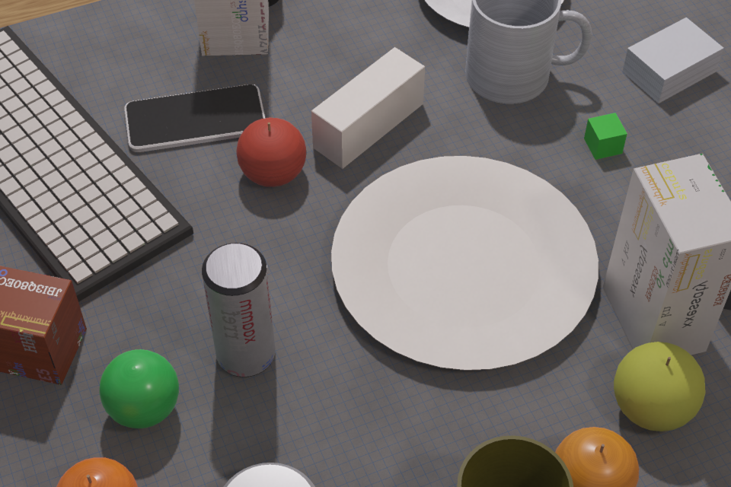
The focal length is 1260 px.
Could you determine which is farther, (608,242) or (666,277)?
(608,242)

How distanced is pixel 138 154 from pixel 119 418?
32.8 cm

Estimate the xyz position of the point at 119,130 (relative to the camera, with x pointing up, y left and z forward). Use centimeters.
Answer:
(11.6, 25.3, 129.9)

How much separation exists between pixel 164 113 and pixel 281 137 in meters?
0.159

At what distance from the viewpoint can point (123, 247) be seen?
1.190 meters

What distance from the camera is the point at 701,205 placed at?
1.020m

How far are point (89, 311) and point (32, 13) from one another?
139.8cm

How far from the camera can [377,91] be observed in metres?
1.256

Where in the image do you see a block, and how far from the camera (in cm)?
[672, 59], 131.3 cm

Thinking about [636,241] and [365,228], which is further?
[365,228]

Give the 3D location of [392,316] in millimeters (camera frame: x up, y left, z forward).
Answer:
(-67, -25, 1146)

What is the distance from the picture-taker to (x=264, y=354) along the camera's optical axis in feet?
3.612

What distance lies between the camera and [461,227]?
1218 mm

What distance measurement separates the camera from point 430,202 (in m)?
1.233

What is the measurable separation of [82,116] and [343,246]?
1.038 feet

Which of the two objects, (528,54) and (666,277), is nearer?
(666,277)

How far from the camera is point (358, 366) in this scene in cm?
112.7

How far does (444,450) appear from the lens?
107.6 centimetres
